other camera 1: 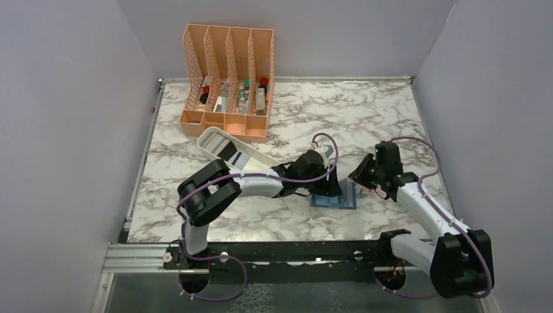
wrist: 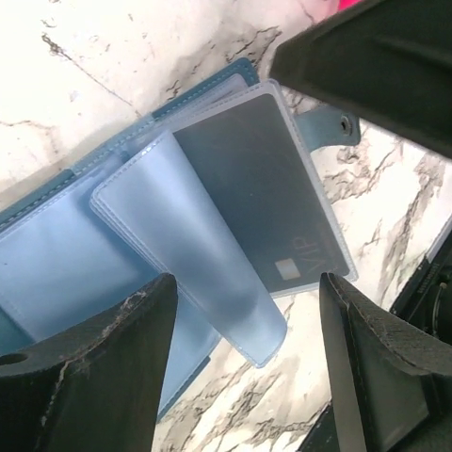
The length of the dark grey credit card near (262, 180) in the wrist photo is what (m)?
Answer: about 0.081 metres
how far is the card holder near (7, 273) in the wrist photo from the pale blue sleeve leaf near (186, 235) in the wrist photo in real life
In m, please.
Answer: about 0.060 metres
